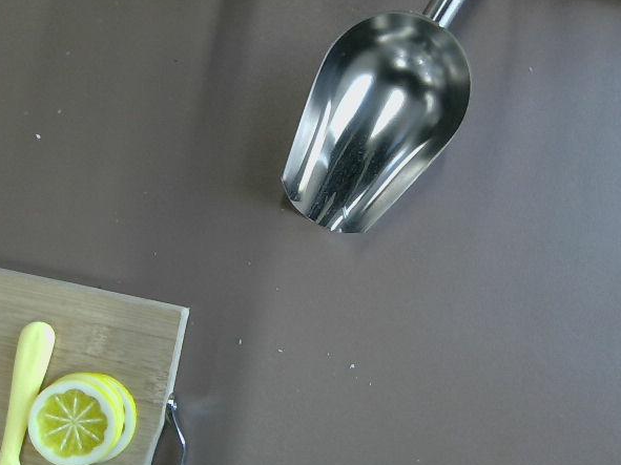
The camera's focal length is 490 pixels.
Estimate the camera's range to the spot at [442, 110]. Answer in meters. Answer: That's 0.314m.
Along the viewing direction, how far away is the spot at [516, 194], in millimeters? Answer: Around 344mm.
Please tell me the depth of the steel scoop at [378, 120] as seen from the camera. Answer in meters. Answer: It's about 0.322m away.
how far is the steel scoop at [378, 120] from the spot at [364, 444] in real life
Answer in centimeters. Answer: About 22.6cm, straight-line.
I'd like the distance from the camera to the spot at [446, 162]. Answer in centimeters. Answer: It's 34.5cm away.
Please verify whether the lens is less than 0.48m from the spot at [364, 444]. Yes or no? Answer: yes
